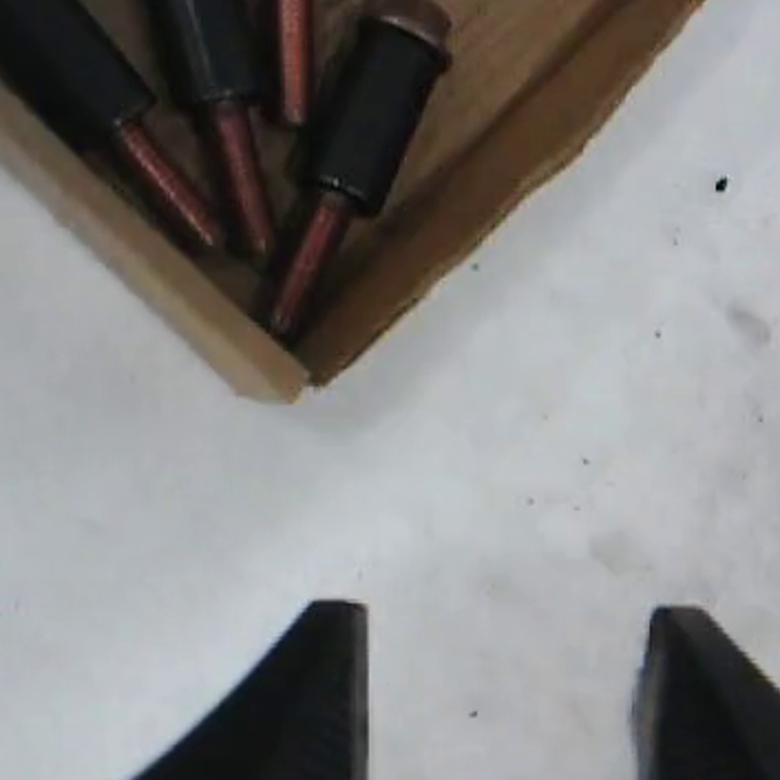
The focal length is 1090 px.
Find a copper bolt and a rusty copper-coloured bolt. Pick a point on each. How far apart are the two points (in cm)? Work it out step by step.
Copper bolt: pixel (149, 169), depth: about 20.1 cm
Rusty copper-coloured bolt: pixel (365, 131), depth: about 21.8 cm
Gap in the image plane: about 3.9 cm
Depth gap = 21.8 - 20.1 = 1.7 cm
Total distance = sqrt(gap in the image plane^2 + depth gap^2) = sqrt(3.9^2 + 1.7^2) = 4.3 cm
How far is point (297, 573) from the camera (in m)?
0.23
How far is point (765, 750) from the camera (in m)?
0.09
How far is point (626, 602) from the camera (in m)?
0.27
